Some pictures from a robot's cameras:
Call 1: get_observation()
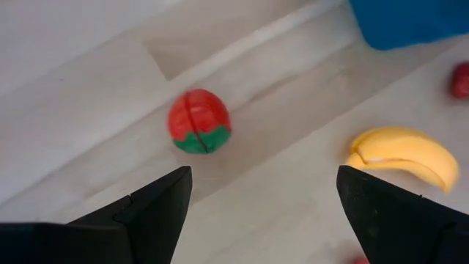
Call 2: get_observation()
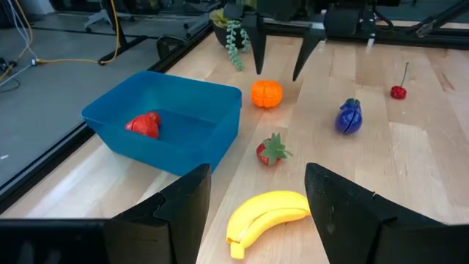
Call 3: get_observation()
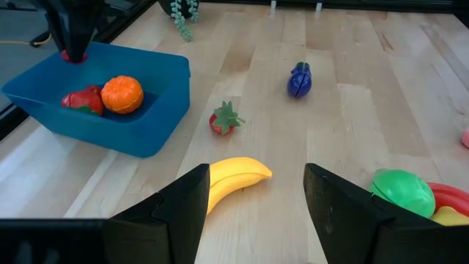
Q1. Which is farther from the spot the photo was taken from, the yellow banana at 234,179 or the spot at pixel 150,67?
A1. spot at pixel 150,67

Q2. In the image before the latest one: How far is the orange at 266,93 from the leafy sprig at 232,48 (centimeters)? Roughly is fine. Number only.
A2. 21

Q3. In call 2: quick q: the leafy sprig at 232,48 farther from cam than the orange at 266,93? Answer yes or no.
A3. Yes.

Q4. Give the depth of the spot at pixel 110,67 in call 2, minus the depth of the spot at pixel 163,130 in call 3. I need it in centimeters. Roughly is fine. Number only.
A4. 213

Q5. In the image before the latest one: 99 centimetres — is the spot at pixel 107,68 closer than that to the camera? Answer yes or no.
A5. No.

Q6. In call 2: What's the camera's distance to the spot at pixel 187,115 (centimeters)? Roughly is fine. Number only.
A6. 39

